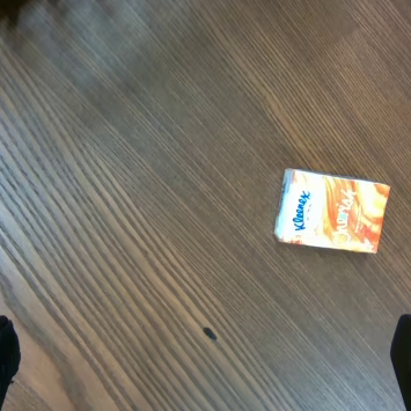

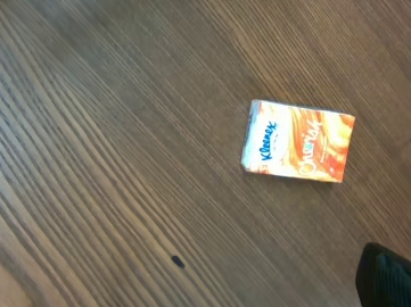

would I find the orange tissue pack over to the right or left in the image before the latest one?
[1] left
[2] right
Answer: 2
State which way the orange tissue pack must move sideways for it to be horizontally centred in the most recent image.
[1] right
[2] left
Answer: 2
